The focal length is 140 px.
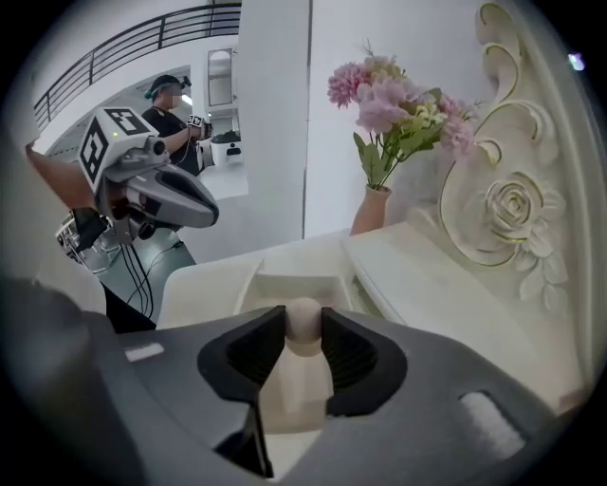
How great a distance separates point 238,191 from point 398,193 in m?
0.563

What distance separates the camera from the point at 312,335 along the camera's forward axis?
0.098 metres

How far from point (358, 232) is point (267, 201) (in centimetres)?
48.4

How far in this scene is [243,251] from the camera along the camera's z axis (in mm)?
732

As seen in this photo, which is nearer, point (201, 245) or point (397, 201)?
point (397, 201)

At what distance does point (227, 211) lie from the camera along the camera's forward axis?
0.574 metres

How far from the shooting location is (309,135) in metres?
0.473

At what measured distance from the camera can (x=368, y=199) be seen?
21.1cm

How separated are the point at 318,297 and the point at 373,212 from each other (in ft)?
0.516

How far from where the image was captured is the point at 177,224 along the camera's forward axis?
0.127m

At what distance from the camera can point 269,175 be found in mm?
554

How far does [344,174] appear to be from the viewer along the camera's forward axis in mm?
352

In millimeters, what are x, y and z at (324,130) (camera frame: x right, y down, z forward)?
(68, -334, 378)

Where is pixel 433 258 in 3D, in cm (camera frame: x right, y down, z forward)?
(14.4, 2.1, 12.5)

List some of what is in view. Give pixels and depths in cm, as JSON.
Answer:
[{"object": "slim terracotta-pink vase", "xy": [372, 207], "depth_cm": 21.5}]

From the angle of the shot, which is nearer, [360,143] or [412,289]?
[412,289]

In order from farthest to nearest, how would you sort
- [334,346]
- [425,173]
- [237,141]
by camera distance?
[237,141], [425,173], [334,346]

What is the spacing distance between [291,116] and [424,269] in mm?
610
